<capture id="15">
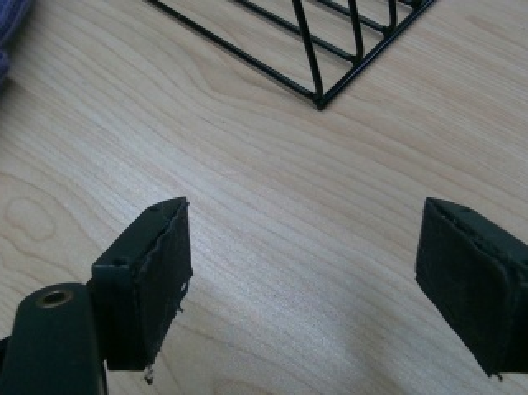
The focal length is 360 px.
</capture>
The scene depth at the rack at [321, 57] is 18.1 centimetres.
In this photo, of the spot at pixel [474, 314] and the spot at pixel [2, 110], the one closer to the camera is the spot at pixel [474, 314].
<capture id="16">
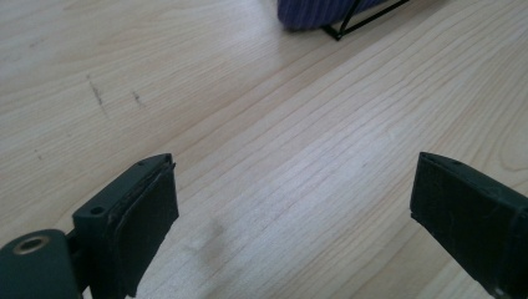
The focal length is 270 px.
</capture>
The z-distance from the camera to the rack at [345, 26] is 19.1 centimetres.
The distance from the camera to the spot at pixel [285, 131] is 16.3 centimetres.
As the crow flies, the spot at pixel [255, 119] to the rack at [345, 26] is 9.6 centimetres.
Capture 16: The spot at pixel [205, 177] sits 15.0 centimetres from the camera.
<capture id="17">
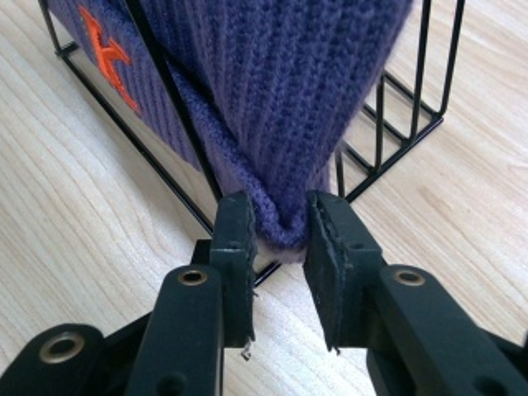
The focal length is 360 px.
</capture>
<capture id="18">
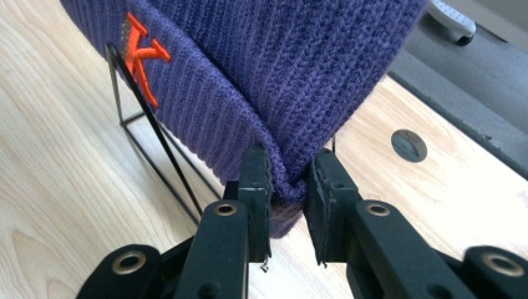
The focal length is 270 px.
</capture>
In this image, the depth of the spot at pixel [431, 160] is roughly 34.3 centimetres.
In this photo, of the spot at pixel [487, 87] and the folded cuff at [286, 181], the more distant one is the spot at pixel [487, 87].
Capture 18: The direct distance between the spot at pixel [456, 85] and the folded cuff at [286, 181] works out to 153.5 centimetres.
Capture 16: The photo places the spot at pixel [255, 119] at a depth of 16.7 centimetres.
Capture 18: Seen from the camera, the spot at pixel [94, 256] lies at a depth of 23.7 centimetres.
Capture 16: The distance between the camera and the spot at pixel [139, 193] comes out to 7.3 centimetres.
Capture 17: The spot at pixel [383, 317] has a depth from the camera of 6.6 centimetres.
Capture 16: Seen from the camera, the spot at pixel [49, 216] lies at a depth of 14.2 centimetres.
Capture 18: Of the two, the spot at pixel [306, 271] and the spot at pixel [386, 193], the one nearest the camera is the spot at pixel [306, 271].
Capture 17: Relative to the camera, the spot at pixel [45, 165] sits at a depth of 19.3 centimetres.
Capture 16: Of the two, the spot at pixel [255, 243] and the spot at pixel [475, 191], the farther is the spot at pixel [255, 243].
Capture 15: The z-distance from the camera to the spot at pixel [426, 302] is 12.2 centimetres.
